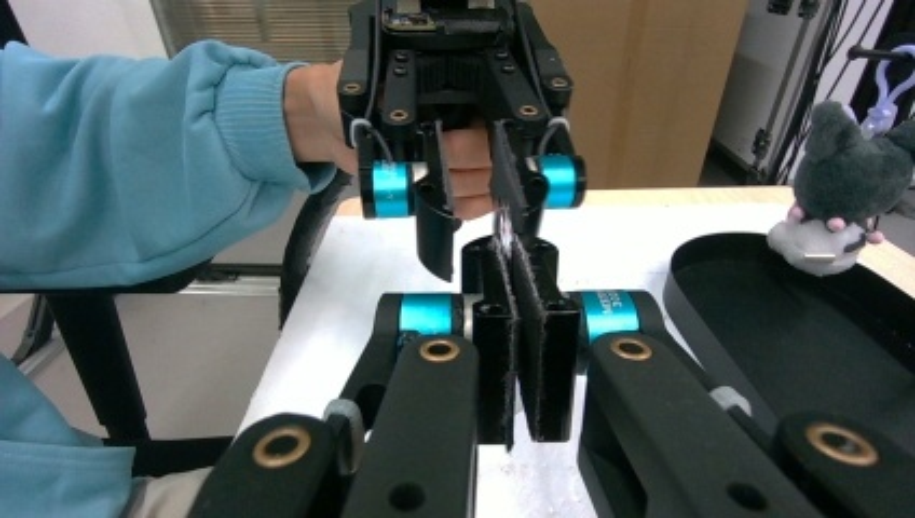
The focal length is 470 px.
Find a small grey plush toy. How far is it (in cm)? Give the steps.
Position in the image: (853, 178)
Edges: (817, 273), (864, 138)
Apparent size = sqrt((864 - 817)**2 + (273 - 138)**2) = 143 px
True size ~ 9.6 cm
Depth = focal length * true size / apparent size = 470 * 9.6 / 143 = 31.6 cm
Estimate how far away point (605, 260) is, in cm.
43.3
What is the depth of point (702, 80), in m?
1.791
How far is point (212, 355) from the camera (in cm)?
149.7
